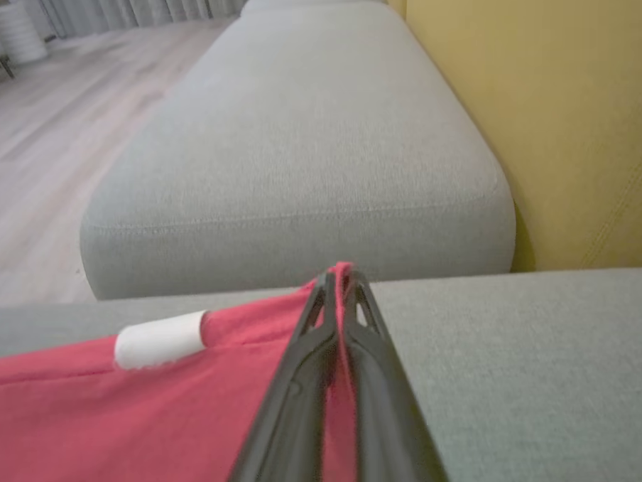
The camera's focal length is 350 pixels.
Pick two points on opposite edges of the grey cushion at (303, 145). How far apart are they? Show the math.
Actual span ≈ 49.7 cm
Endpoints: (119, 158), (479, 134)
Span in the image = √((479 − 119)² + (158 − 134)²) = 361 px
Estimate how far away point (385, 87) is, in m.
0.562
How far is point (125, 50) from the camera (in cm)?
235.1
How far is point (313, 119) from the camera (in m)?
0.487
